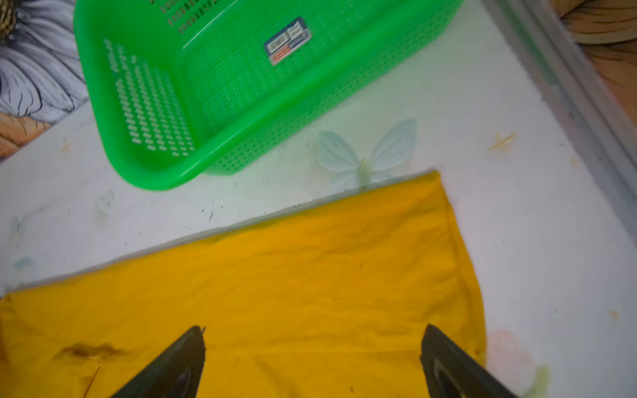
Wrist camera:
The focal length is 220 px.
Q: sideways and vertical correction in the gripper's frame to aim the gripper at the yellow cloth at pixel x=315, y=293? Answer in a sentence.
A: Go 0.005 m right and 0.086 m down.
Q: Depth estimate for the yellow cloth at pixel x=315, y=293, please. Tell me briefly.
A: Estimated at 0.227 m.
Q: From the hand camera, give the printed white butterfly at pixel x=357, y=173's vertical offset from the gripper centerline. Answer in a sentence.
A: I'd say 0.015 m up.
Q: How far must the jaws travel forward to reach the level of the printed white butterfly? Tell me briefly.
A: Estimated 0.162 m.
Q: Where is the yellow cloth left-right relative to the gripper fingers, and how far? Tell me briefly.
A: Something like 0.005 m right.
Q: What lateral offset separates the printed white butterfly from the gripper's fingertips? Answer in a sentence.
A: It's 0.049 m right.
